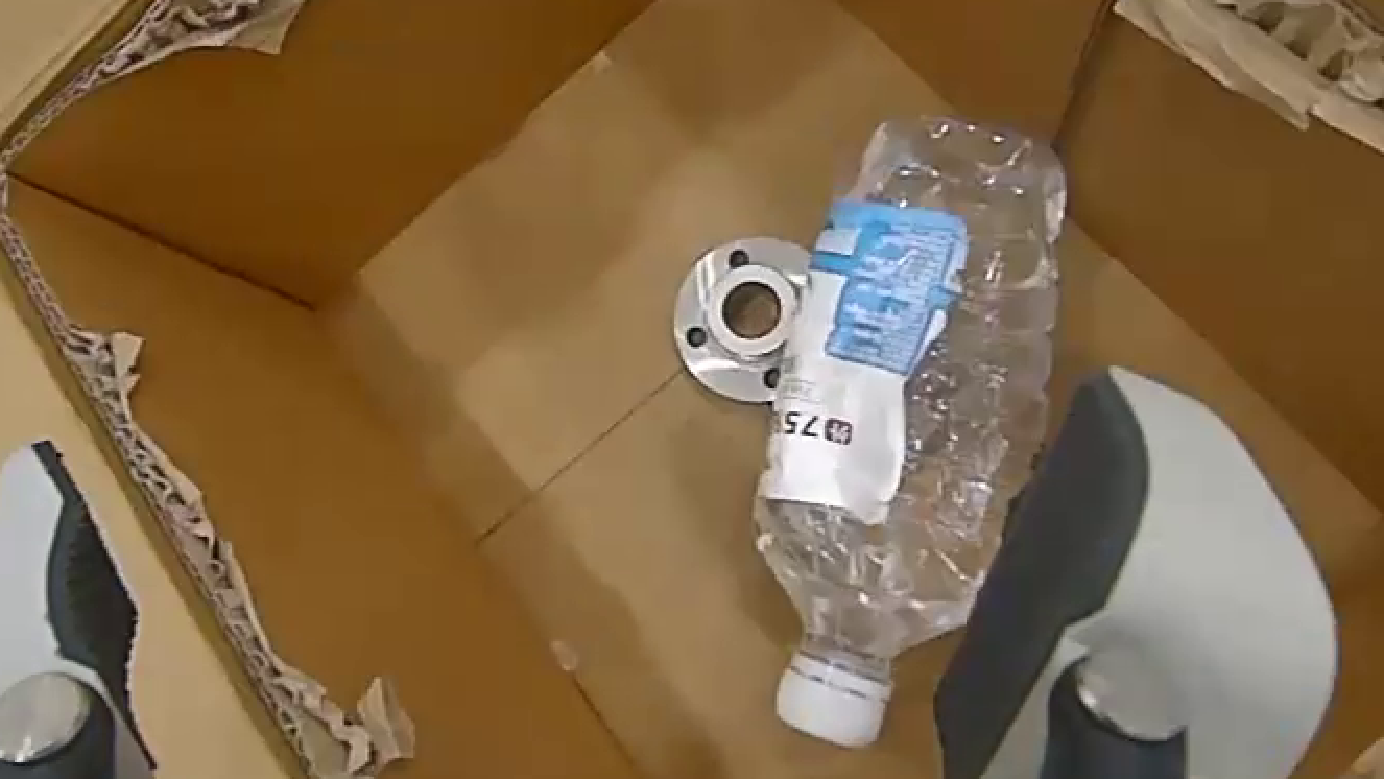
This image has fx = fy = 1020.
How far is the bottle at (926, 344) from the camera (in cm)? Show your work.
Physical size ≈ 18.2 cm
Edge pixels: (818, 738), (987, 128)
Size in the image = √((987 - 818)² + (738 - 128)²) = 633 px
Depth = focal length × physical size / size in the image = 1020 × 18.2 / 633 = 29.3 cm
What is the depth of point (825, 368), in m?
0.289
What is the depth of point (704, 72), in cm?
37.2
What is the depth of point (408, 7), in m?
0.303
